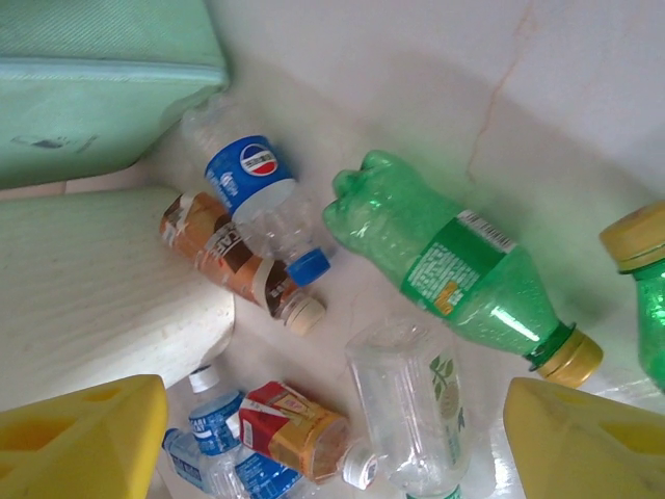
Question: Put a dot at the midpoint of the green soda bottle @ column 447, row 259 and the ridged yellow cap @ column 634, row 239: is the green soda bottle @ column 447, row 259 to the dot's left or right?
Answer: left

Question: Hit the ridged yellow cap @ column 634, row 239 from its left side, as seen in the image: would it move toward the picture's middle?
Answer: no

